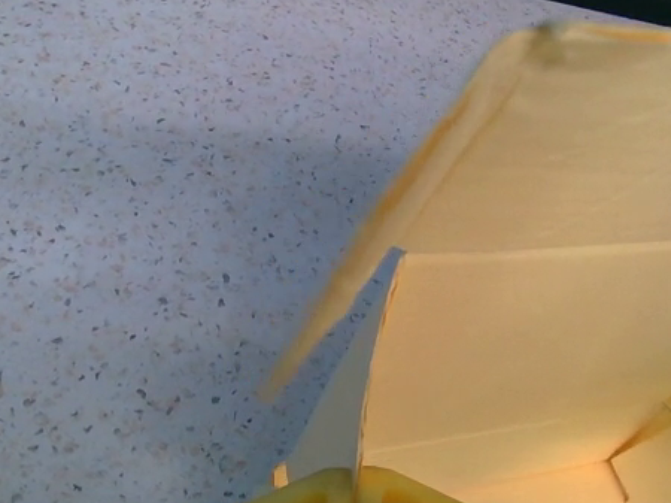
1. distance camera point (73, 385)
7.8in
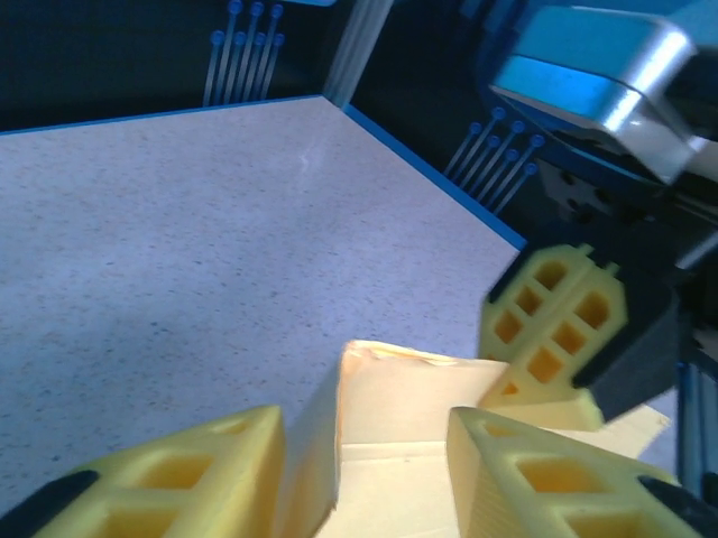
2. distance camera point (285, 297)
16.3in
